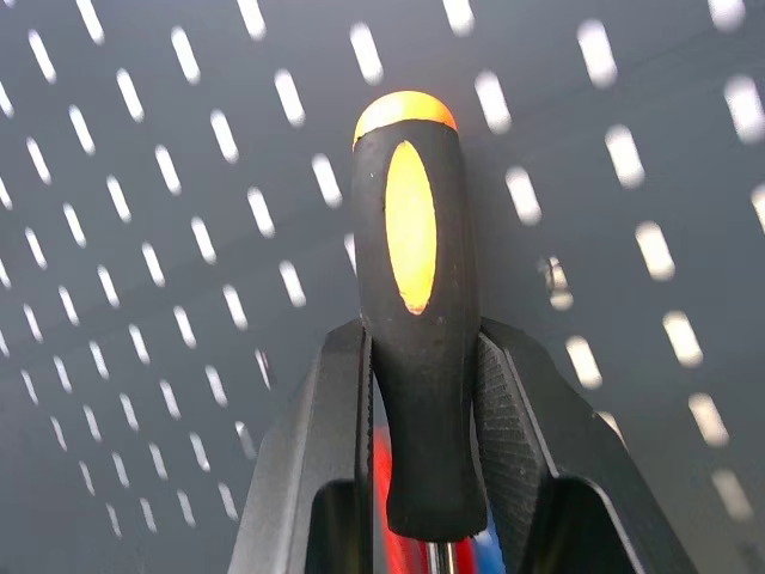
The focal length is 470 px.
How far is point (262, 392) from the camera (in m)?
0.148
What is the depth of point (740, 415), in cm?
11.2
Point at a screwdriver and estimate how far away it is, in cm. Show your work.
Position in the image: (415, 260)
Edges: (371, 337), (478, 327)
Apparent size = sqrt((478 - 371)**2 + (337 - 327)**2) = 107 px
Real size ~ 2.0 cm
Distance from the camera = focal length * real size / apparent size = 470 * 2.0 / 107 = 8.8 cm
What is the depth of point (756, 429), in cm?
11.2
